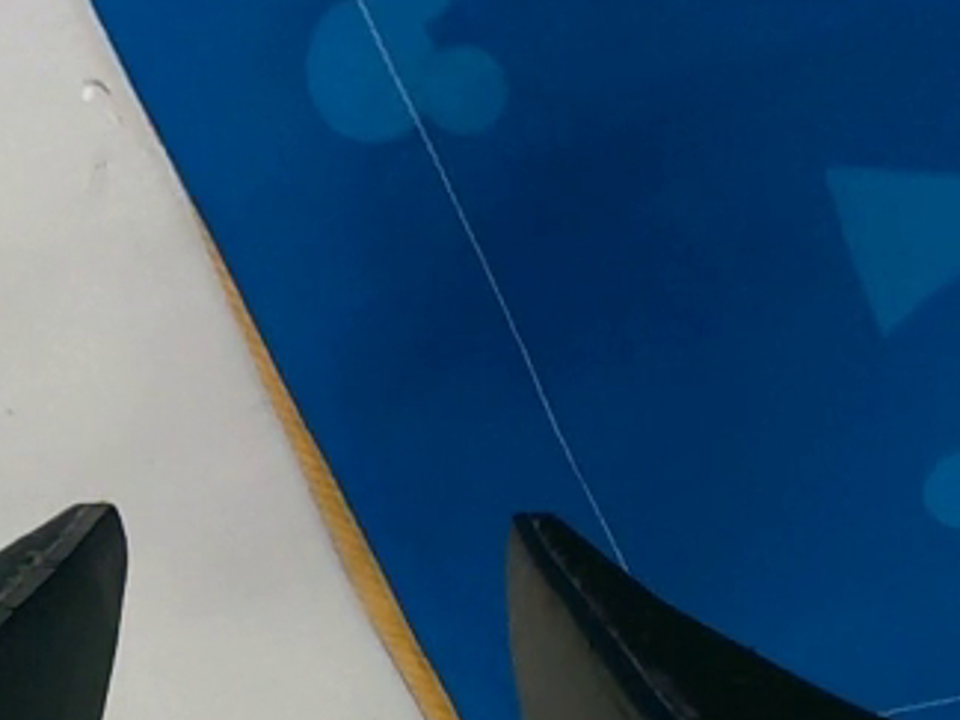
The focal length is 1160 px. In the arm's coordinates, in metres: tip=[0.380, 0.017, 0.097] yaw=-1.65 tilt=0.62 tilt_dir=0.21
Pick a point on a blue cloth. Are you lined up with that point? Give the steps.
Blue cloth: pixel (733, 111)
Spot straight below the gripper: (408, 379)
Offset right in the picture ≈ 0.054 m
Offset up in the picture ≈ 0.050 m
Picture right, in the arm's axes = (cos(yaw), sin(yaw)) = (cos(-1.65), sin(-1.65)) = (-0.079, -0.997)
Picture up, in the arm's axes = (-sin(yaw), cos(yaw)) = (0.997, -0.079)
Move = offset right × picture right + offset up × picture up = 0.054 × (-0.079, -0.997) + 0.050 × (0.997, -0.079) = (0.046, -0.058) m
Goal = tip + move = (0.380, 0.017) + (0.046, -0.058) = (0.426, -0.041) m
Length of the move = √(0.046² + (-0.058)²) = 0.074 m
Lined up (within 0.02 m)? 0.074 ≥ 0.02, so no
